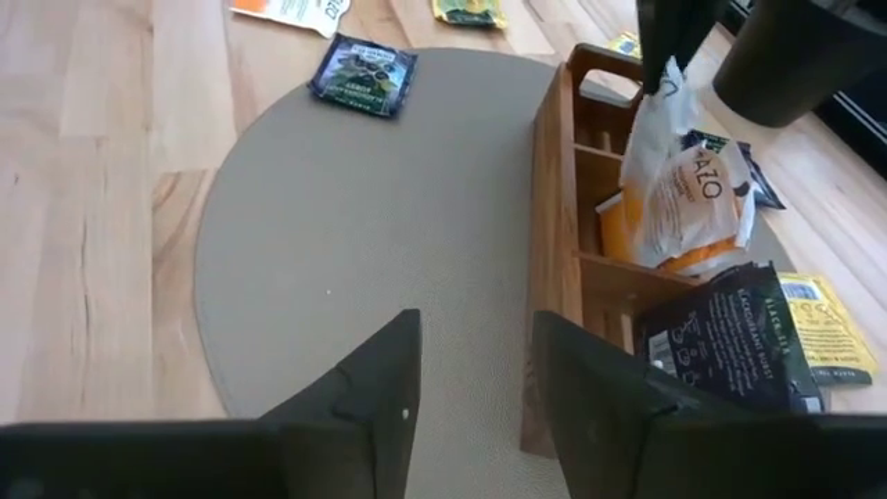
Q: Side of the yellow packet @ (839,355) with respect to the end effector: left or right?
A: right
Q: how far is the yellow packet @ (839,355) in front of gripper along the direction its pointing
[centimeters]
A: 13.2 centimeters
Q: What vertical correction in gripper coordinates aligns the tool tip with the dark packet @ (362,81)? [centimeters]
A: up: 5.7 centimeters
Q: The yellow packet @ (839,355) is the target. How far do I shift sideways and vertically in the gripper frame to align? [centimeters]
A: right: 22.7 centimeters and down: 9.5 centimeters
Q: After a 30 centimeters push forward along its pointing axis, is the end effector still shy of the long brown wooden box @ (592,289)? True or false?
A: false
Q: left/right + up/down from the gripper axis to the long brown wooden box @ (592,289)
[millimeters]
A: right: 67 millimeters and down: 43 millimeters
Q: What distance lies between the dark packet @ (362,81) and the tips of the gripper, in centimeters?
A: 25.7 centimeters
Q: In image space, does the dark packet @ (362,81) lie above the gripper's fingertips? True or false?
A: true
